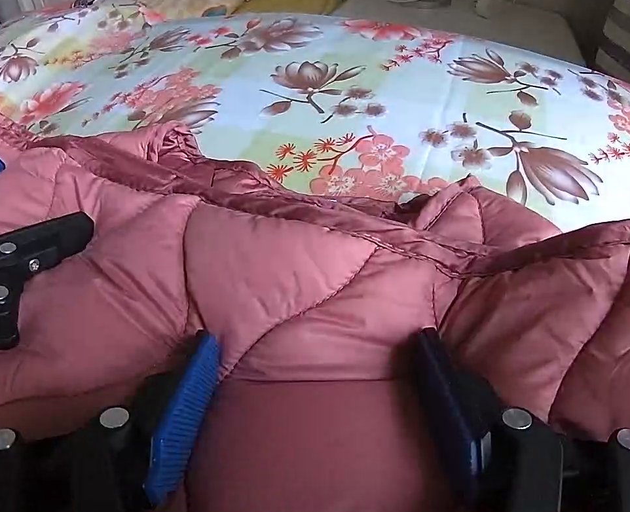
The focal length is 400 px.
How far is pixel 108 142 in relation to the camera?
0.203 metres

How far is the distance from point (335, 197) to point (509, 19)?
787mm

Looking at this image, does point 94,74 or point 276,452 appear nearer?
point 276,452

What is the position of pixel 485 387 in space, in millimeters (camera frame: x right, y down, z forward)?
(40, 32, 87)

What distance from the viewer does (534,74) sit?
0.263 metres

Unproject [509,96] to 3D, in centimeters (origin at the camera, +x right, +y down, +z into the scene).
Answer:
(13.6, -11.1, 24.5)

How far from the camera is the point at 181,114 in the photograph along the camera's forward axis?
262 mm

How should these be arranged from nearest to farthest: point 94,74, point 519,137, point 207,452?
point 207,452 < point 519,137 < point 94,74

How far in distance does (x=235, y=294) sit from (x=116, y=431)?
64 millimetres

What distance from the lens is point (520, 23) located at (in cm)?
66.4

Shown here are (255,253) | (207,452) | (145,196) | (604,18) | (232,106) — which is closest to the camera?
(207,452)

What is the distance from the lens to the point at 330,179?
0.207 meters

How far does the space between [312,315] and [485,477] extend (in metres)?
0.071

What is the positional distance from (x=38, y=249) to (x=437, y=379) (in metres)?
0.150

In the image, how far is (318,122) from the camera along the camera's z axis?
23.8 cm

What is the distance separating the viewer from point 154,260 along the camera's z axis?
0.445 feet

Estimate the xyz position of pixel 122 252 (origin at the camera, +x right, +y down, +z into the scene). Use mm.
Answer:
(-72, -1, 139)

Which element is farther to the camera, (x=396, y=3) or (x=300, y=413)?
(x=396, y=3)

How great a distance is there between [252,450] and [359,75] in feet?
0.835

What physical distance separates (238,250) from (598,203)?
0.189 metres

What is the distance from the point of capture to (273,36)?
1.075 feet

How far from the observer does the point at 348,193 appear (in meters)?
0.200
